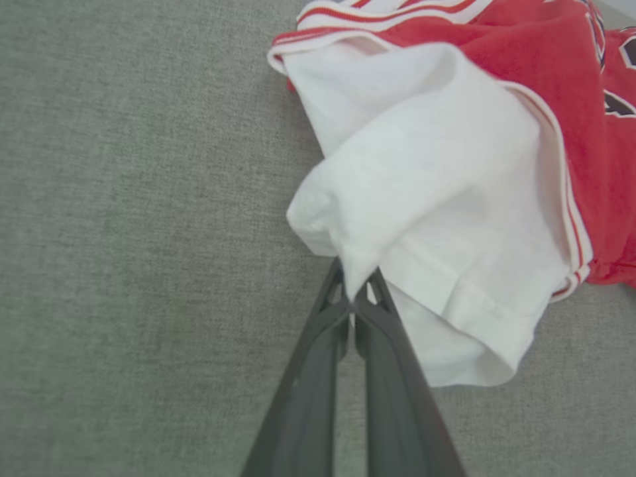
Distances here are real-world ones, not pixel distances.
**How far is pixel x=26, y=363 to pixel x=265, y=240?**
Somewhere around 7.9 centimetres.

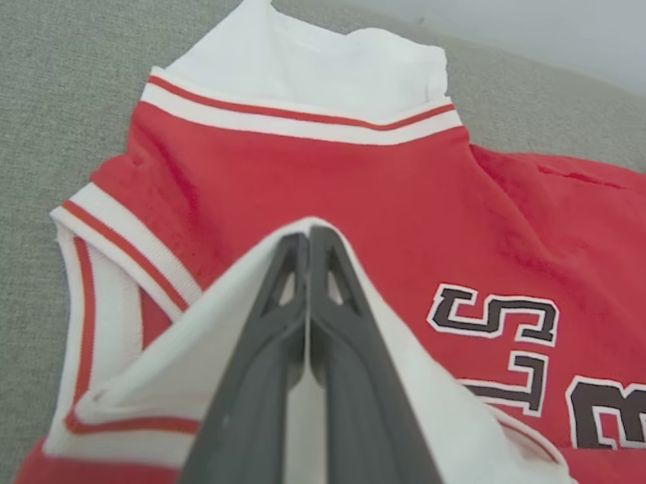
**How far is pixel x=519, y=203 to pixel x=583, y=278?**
Somewhere around 4.6 centimetres.

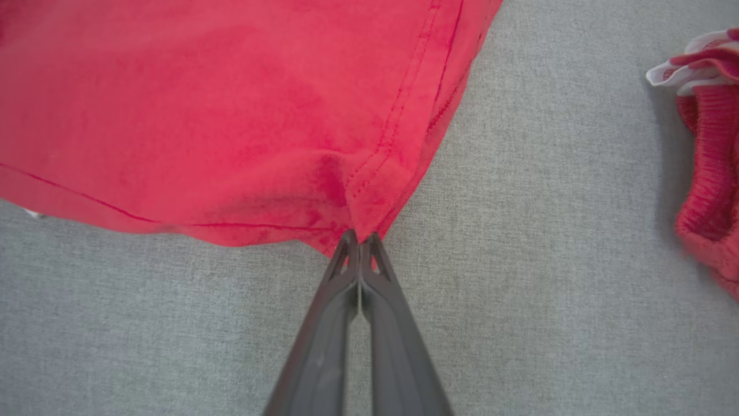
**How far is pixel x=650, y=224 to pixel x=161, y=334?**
Somewhere around 23.8 centimetres.

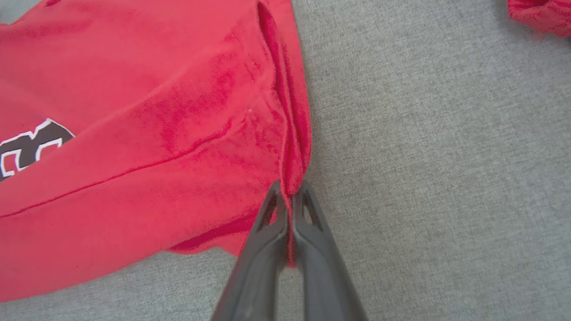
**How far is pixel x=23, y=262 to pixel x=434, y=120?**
Somewhere around 22.5 centimetres.

